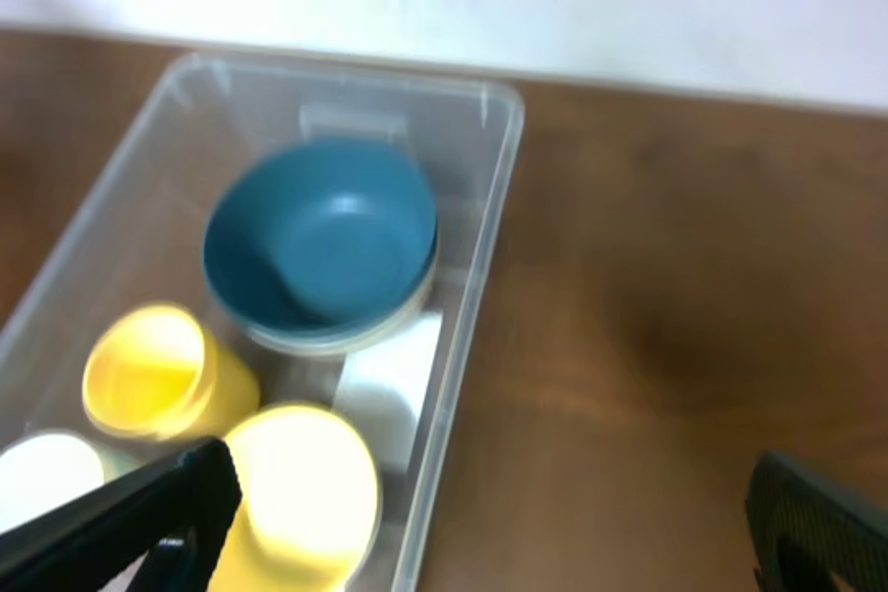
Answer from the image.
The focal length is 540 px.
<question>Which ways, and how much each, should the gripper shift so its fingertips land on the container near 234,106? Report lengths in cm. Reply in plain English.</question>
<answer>To land the fingertips on the container near 234,106, translate the gripper 19.8 centimetres to the left, 3.2 centimetres up and 36.6 centimetres forward.</answer>
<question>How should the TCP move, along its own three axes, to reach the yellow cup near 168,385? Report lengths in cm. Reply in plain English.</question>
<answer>Measured from the fingertips in the end effector's frame, the yellow cup near 168,385 lies 21.7 centimetres to the left, 13.6 centimetres down and 23.0 centimetres forward.</answer>
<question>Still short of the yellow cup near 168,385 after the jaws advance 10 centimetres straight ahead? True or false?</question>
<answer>True.</answer>
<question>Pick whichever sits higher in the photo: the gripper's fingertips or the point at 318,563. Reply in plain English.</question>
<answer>The gripper's fingertips are higher in the photo.</answer>
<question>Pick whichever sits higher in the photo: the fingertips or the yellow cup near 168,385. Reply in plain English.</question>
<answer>The yellow cup near 168,385 is higher in the photo.</answer>
